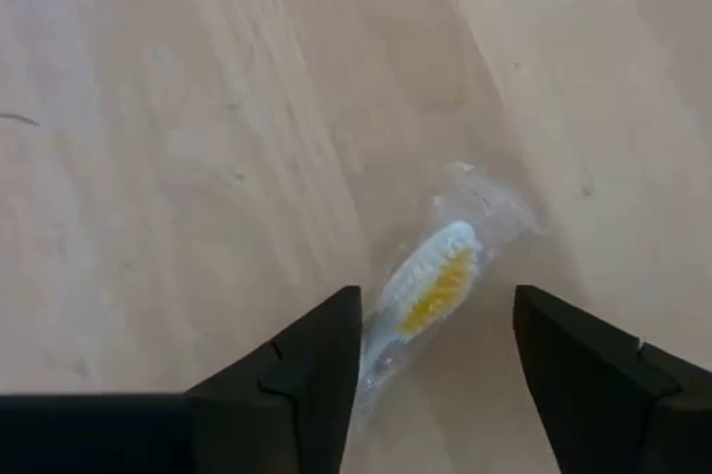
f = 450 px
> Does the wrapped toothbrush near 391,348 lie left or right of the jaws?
left
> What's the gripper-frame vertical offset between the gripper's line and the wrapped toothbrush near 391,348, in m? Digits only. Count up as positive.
-0.014
